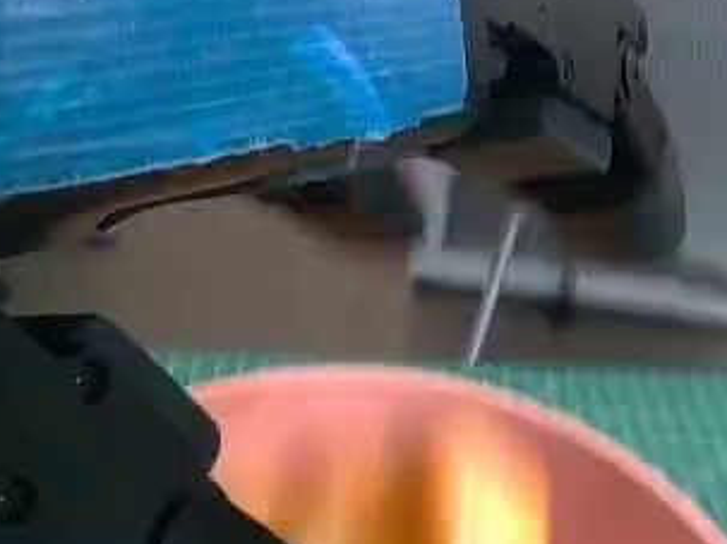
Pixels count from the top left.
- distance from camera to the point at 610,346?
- Estimated at 1.59 m.
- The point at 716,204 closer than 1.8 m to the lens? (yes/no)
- yes
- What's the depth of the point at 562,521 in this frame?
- 0.26 m, roughly.
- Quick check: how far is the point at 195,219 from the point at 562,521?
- 1.62 m or so.
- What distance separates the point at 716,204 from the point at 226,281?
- It's about 0.93 m.
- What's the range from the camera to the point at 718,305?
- The point at 718,305 sits about 1.63 m away.
